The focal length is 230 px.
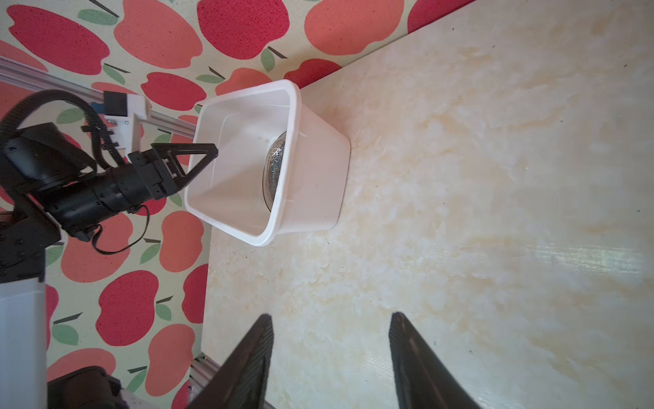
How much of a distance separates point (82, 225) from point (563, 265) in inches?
23.60

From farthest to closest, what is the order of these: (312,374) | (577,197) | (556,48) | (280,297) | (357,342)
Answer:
1. (280,297)
2. (312,374)
3. (357,342)
4. (556,48)
5. (577,197)

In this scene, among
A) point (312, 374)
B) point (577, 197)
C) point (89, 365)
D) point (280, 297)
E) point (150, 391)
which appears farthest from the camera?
point (150, 391)

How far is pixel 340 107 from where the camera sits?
0.495 m

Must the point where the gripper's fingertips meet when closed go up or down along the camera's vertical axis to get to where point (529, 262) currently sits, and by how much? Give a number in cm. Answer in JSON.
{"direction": "down", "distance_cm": 2.7}

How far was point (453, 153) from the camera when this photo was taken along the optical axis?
0.346 m

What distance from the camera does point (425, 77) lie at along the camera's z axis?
38.6 centimetres

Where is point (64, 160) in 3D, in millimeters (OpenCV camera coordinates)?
(-327, -40, 281)

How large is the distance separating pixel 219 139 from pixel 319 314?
0.433m

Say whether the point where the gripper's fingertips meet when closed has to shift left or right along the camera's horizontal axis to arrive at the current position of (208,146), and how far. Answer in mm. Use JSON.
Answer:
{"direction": "left", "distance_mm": 201}

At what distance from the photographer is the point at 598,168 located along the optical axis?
0.831 feet

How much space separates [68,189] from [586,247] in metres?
0.625

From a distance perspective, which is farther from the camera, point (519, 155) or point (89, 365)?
point (89, 365)

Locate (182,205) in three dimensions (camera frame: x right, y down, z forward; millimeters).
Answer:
(-511, 33, 785)

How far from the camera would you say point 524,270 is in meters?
0.281

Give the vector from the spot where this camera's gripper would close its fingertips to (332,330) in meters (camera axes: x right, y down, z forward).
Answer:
(0.005, 0.193, 0.344)

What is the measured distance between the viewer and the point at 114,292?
631 mm

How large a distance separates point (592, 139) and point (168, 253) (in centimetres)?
98.2

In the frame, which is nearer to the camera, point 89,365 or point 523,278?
point 523,278

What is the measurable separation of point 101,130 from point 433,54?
1.674 feet

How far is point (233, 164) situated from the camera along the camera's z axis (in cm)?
57.6

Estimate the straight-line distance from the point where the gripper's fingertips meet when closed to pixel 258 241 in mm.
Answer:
250

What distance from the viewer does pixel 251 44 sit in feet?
1.548

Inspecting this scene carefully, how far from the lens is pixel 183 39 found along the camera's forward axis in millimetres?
465

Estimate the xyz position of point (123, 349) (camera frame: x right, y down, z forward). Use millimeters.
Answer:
(-575, 399, 633)

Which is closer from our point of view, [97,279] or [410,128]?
[410,128]

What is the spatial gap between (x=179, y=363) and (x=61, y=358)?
0.285 m
